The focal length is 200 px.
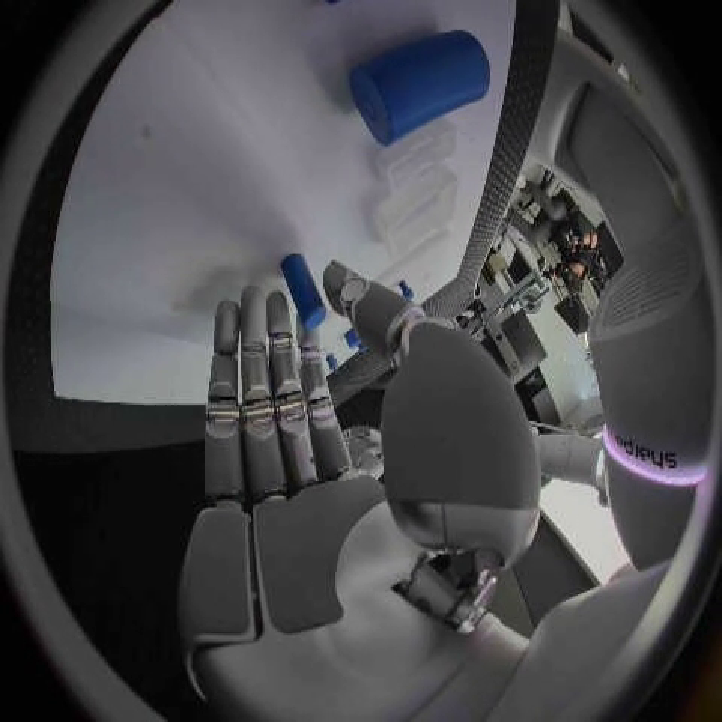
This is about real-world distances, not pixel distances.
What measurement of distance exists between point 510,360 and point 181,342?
1.35m

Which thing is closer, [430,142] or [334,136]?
[334,136]

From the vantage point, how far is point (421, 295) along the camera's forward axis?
318 millimetres

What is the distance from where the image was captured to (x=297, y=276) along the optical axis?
114 millimetres

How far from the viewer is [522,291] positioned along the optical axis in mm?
1064

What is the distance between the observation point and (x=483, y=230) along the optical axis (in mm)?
252

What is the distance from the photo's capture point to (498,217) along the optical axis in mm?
242

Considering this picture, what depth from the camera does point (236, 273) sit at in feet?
0.35

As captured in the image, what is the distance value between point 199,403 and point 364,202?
0.25 meters

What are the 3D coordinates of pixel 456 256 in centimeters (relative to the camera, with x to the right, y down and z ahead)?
(15.0, -12.4, 27.2)

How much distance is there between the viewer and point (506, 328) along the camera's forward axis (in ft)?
3.57

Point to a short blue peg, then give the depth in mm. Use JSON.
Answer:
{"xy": [303, 288], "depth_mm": 112}

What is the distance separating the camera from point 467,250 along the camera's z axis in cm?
27.7

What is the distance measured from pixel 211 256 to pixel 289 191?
0.05 m

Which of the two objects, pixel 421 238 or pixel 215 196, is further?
pixel 421 238

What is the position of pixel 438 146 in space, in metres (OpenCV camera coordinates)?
(0.055, -0.116, 0.103)

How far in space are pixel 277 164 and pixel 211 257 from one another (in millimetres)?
54

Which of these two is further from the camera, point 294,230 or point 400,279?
point 400,279
